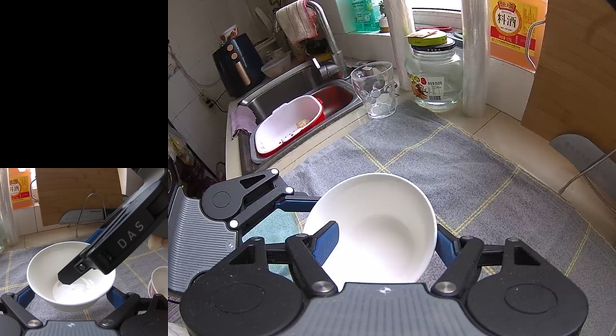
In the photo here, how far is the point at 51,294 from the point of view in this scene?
157 millimetres

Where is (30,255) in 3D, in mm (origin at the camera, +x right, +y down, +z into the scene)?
(-152, 10, 338)

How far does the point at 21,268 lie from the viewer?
29.3cm

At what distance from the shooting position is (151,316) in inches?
2.33

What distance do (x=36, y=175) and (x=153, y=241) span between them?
39.5 cm

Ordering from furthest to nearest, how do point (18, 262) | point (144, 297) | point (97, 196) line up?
point (97, 196) > point (18, 262) > point (144, 297)

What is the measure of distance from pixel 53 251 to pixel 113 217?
10.3 centimetres

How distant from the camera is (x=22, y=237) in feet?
1.442

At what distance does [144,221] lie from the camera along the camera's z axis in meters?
0.070

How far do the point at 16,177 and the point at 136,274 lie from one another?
0.488 meters

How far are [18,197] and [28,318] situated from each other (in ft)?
1.465

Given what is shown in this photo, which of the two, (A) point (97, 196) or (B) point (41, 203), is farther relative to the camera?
(A) point (97, 196)

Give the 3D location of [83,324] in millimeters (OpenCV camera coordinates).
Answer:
(0, 37, 57)

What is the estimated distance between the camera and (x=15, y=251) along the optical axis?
35.5 centimetres

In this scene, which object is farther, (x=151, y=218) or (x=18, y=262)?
(x=18, y=262)

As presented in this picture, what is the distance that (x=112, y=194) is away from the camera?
48.3 centimetres

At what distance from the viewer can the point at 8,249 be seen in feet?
1.214

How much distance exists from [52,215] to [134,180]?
1.557 feet

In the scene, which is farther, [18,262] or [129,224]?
[18,262]

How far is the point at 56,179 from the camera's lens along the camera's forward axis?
0.368 metres

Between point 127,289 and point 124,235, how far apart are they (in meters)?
0.213

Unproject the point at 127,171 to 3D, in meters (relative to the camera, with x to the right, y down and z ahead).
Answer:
(0.221, -0.396, 0.502)

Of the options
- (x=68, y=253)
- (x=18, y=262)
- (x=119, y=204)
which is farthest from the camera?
(x=119, y=204)
